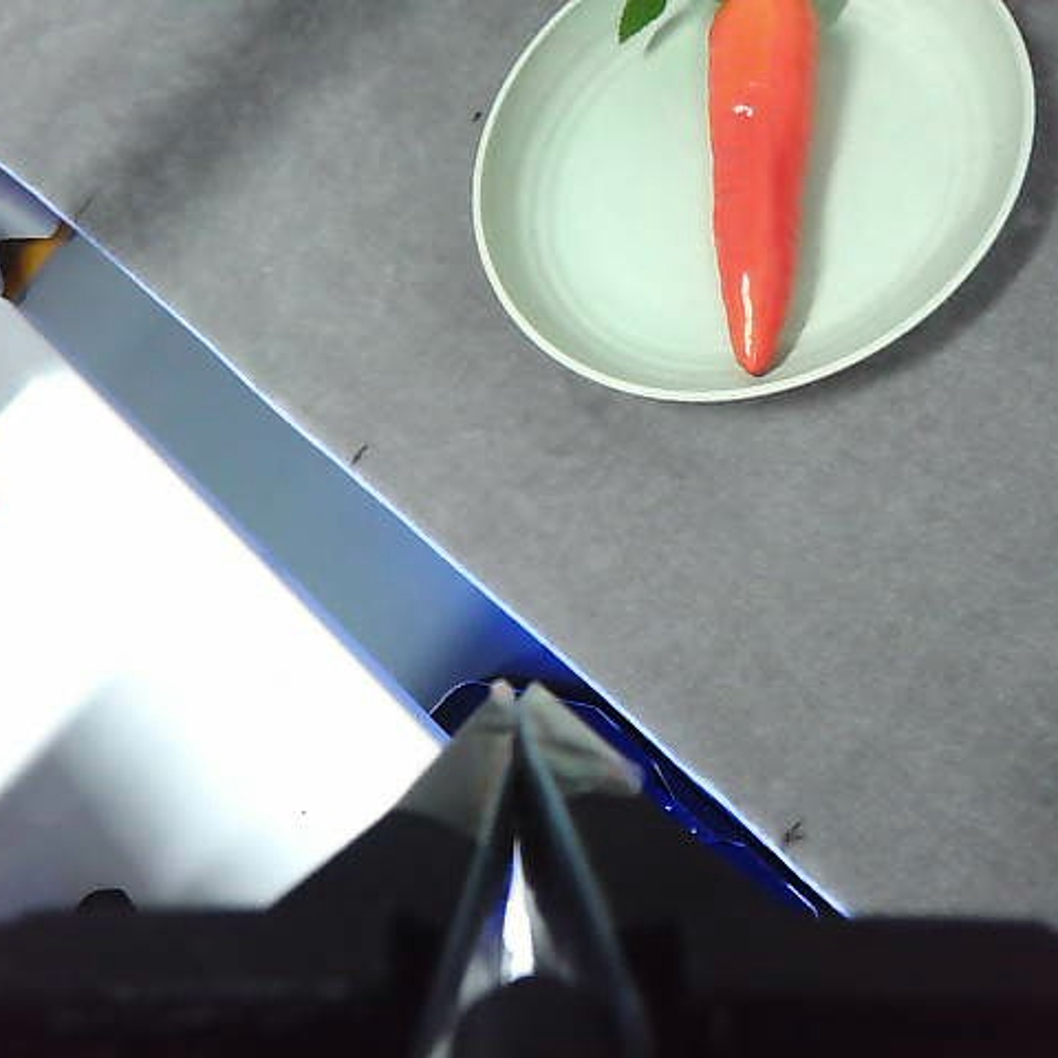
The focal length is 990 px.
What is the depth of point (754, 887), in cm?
8.4
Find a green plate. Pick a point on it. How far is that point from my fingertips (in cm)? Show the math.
Where the fingertips would meet: pixel (519, 717), depth ≈ 13.4 cm
Green plate: pixel (613, 219), depth ≈ 39.7 cm
Ahead = object depth - fingertip depth = 39.7 - 13.4 = 26.3 cm
Right of the fingertips ≈ 3.7 cm
Down from the fingertips ≈ -14.8 cm
Straight-line distance = √(ahead² + right² + down²) = √(26.3² + 3.7² + (-14.8)²) = 30.4 cm
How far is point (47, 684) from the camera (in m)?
0.434
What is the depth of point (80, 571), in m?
0.446
